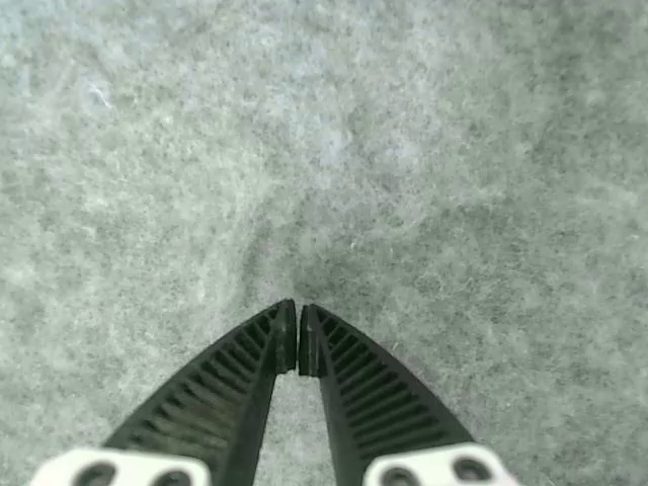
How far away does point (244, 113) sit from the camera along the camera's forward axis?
0.419ft

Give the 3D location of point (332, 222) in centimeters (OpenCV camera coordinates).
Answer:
(0.4, -0.5, 13.1)

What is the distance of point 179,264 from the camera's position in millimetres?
131

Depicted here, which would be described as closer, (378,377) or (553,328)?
(378,377)

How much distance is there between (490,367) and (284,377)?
0.199 feet

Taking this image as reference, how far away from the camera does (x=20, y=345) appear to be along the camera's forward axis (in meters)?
0.132

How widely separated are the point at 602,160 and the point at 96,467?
0.464 feet

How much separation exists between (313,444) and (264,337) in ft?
0.154

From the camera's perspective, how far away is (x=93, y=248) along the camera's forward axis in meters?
0.130

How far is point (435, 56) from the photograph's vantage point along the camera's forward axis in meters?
0.127

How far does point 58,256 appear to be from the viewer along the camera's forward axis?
0.130 metres

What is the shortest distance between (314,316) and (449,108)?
6.8cm

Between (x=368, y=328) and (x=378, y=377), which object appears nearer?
(x=378, y=377)

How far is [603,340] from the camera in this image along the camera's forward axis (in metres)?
0.135

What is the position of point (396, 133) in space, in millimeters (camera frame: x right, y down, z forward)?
(22, -29, 129)

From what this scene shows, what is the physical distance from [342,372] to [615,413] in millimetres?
95

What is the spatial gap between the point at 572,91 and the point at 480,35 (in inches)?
1.19

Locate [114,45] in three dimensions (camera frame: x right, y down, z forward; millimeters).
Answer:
(-55, -52, 125)

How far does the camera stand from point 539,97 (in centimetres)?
12.9

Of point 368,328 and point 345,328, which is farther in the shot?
point 368,328

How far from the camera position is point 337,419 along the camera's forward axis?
87 mm
